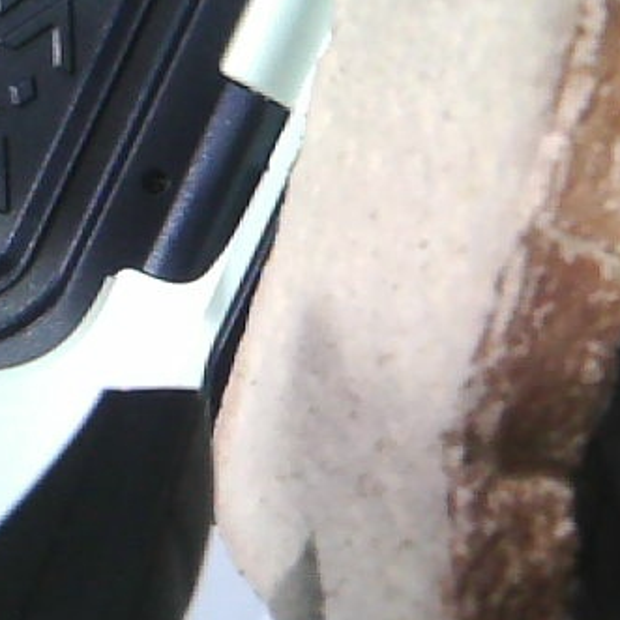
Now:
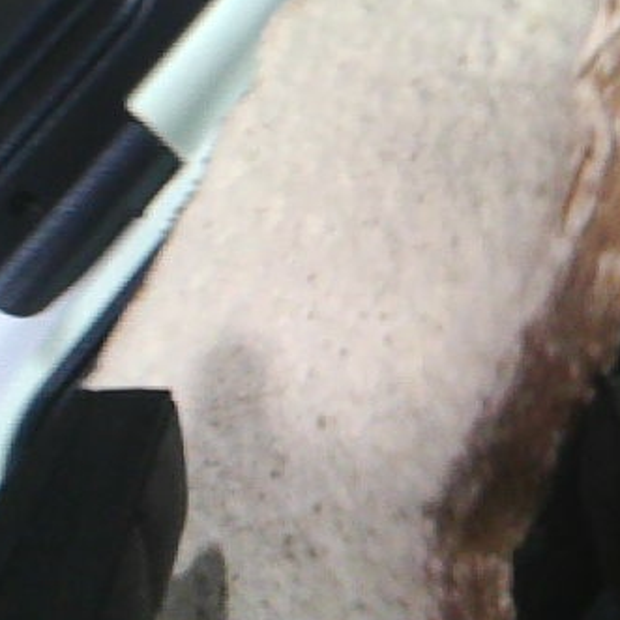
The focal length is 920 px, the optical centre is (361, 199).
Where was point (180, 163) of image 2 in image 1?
[289, 113]
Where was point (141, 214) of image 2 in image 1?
[267, 167]
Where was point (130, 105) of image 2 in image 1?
[224, 69]
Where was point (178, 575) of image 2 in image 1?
hidden
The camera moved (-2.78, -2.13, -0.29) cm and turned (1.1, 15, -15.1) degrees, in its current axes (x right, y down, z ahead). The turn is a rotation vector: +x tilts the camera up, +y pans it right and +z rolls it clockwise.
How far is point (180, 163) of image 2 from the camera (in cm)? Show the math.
Same point in image 1: (289, 113)
Lens distortion: small
Without the rotation = (289, 113) rotated by (-1.1, -15, 15.1) degrees = (64, 77)
Parallax in x = 64 - 180 = -116 px
Pixels from centre = 64 - 361 = -297 px
Depth = (focal length * move right - pixels from centre * move ahead) / parallax = (920 * (-2.78) - (-297) * (-0.29)) / (-116) = (-2557.6 - 86.13) / (-116) = -2643.73 / (-116) = 22.8 cm
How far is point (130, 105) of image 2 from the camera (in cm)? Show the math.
Same point in image 1: (224, 69)
Lens distortion: small
Without the rotation = (224, 69) rotated by (-1.1, -15, 15.1) degrees = (6, 12)
Parallax in x = 6 - 130 = -124 px
Pixels from centre = 6 - 361 = -355 px
Depth = (focal length * move right - pixels from centre * move ahead) / parallax = (920 * (-2.78) - (-355) * (-0.29)) / (-124) = (-2557.6 - 102.95) / (-124) = -2660.55 / (-124) = 21.5 cm
